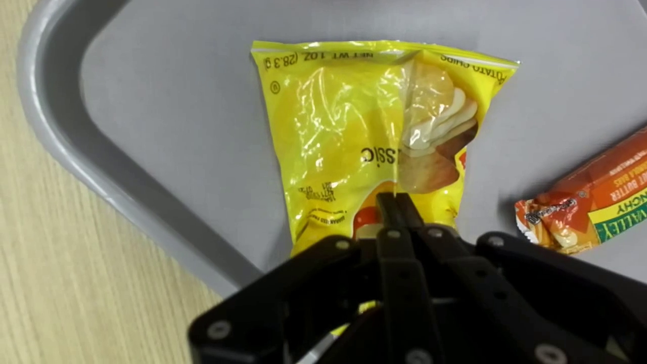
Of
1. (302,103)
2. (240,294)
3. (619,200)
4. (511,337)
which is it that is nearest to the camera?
(511,337)

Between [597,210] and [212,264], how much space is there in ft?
0.715

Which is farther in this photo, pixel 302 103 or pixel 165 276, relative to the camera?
pixel 165 276

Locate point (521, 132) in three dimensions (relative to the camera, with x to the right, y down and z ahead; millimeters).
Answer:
(116, -27, 220)

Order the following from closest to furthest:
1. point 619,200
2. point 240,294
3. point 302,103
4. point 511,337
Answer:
point 511,337
point 240,294
point 302,103
point 619,200

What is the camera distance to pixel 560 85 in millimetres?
216

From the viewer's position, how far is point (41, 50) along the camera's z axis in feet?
0.564

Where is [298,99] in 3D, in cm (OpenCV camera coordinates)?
(-1.4, -3.9, 18.5)

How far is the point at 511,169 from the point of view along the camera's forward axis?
0.737 feet

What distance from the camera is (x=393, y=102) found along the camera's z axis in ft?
0.573

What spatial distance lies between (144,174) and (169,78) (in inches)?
2.12

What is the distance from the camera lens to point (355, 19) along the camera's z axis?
0.197 m

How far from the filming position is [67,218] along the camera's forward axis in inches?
8.15

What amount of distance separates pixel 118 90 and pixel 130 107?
0.010 meters

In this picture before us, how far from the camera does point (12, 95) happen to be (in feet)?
0.624

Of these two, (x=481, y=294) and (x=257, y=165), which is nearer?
(x=481, y=294)

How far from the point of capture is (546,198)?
21.6 centimetres

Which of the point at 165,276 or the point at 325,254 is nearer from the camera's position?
the point at 325,254

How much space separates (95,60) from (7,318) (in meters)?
0.160

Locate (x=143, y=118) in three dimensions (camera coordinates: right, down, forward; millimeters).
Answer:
(-98, -32, 197)

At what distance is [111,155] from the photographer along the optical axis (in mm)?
195

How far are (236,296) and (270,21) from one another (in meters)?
0.148

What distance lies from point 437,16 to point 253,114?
0.113m
